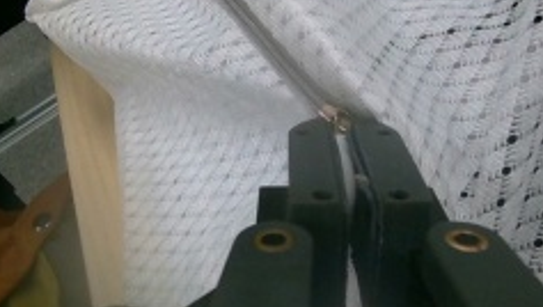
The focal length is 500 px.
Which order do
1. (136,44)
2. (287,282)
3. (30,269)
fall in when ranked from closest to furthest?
(287,282), (136,44), (30,269)

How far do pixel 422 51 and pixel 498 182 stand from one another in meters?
0.05

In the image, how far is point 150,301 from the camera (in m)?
0.16

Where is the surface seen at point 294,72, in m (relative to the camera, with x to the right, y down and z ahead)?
(0.006, -0.022, 0.136)

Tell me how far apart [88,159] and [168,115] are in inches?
3.60

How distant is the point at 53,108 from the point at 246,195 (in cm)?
134.8

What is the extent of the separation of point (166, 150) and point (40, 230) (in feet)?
0.73

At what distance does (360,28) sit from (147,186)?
9.0cm

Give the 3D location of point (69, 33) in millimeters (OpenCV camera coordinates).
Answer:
(-82, -49, 204)

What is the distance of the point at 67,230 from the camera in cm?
34.7

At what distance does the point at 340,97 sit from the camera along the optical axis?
0.12m

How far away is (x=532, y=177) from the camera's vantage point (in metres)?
0.13

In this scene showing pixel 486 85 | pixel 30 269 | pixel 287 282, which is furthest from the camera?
pixel 30 269

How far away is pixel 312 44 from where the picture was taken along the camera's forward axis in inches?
4.79

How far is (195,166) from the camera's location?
0.557ft

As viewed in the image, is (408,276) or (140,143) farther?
(140,143)

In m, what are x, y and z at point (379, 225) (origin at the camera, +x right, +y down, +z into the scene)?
(0.017, 0.011, 0.077)

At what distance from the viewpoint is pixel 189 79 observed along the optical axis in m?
0.17

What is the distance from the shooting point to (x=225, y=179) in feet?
0.54

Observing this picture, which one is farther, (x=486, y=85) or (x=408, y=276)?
(x=486, y=85)

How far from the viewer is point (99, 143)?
25.4 centimetres

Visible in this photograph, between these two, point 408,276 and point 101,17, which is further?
point 101,17
